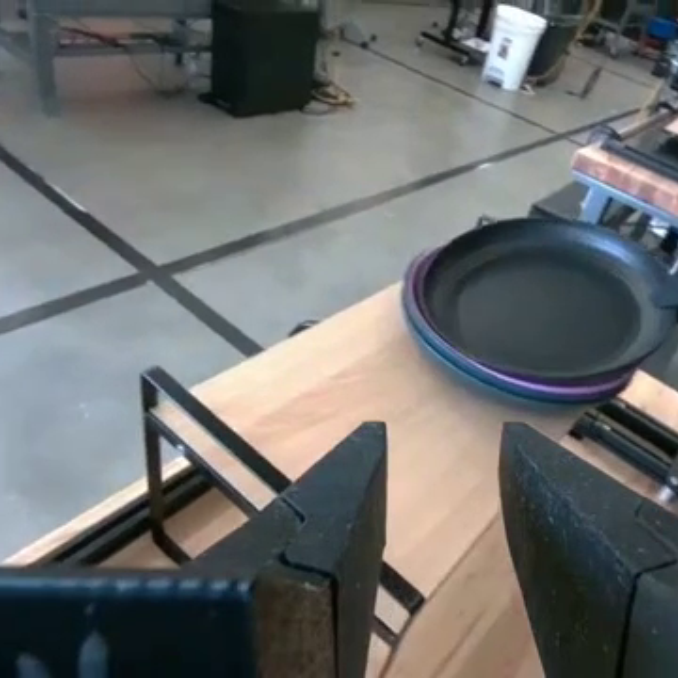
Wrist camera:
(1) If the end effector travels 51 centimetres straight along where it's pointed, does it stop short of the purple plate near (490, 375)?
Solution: no
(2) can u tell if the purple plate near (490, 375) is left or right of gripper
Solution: right
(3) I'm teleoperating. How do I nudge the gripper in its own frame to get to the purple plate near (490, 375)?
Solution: 5.6 centimetres right, then 11.3 centimetres down, then 30.3 centimetres forward
